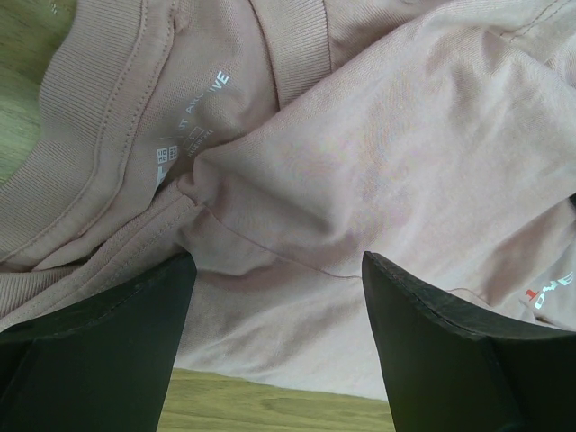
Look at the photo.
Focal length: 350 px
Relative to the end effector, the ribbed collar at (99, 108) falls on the left.
